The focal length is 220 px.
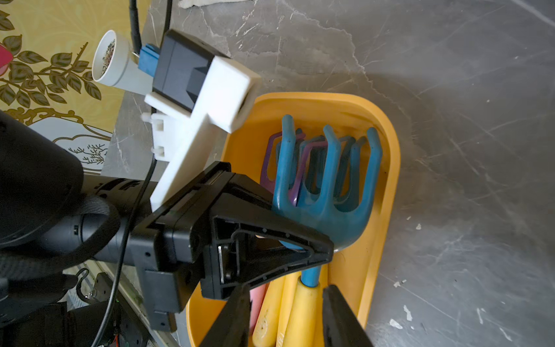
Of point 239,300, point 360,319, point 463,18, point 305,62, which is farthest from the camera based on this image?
point 305,62

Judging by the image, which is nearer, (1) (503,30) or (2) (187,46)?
(2) (187,46)

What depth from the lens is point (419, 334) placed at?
0.177 metres

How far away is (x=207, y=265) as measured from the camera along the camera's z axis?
136mm

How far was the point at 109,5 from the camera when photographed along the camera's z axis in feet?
1.776

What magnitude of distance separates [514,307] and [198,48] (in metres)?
0.250

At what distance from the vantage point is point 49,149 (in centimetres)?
11.6

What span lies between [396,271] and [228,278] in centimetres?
14.3

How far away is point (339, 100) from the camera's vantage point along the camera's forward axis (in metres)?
0.170

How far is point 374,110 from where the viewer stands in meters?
0.155

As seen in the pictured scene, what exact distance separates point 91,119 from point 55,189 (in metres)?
0.588

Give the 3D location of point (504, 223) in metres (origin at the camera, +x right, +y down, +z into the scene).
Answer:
(0.166, 0.034, 0.160)

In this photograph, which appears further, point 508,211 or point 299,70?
point 299,70

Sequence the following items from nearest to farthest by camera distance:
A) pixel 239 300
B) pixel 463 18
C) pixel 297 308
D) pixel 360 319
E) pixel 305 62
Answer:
1. pixel 239 300
2. pixel 360 319
3. pixel 297 308
4. pixel 463 18
5. pixel 305 62

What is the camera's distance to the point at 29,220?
0.378 feet

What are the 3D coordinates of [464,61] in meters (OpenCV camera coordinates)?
(0.161, -0.090, 0.187)

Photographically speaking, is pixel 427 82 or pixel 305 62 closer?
pixel 427 82

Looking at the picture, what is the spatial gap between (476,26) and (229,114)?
227 mm

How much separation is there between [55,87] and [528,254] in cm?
79.7

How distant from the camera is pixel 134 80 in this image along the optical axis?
0.426 meters

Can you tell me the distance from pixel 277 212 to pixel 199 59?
9.3 cm

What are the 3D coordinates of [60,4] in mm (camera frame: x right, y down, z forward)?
(-469, -341, 479)

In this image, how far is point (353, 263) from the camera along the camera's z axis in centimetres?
20.9
